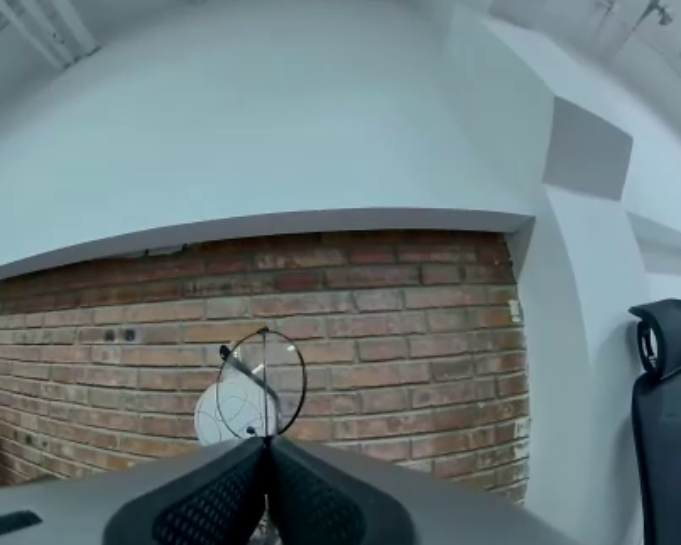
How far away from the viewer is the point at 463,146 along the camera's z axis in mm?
654

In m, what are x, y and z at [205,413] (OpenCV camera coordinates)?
(-0.185, 0.198, 0.289)

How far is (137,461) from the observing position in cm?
38.2

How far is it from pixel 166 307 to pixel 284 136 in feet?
1.678

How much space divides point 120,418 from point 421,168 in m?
0.956

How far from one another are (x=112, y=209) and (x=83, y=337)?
37.7 centimetres

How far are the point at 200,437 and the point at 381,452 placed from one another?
1.325ft

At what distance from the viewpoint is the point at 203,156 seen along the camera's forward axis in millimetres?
542

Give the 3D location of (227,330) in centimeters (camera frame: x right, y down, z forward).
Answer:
(-25.9, 13.2, 53.8)

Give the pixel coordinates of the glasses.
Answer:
(266,379)

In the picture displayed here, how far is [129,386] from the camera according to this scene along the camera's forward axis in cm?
44.6

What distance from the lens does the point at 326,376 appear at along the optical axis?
21.16 inches

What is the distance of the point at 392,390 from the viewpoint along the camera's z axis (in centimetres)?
54.9

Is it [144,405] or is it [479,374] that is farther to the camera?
[479,374]

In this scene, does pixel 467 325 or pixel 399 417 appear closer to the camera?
pixel 399 417

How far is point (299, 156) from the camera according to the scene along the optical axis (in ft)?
1.857

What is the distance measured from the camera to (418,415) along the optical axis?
0.537 meters
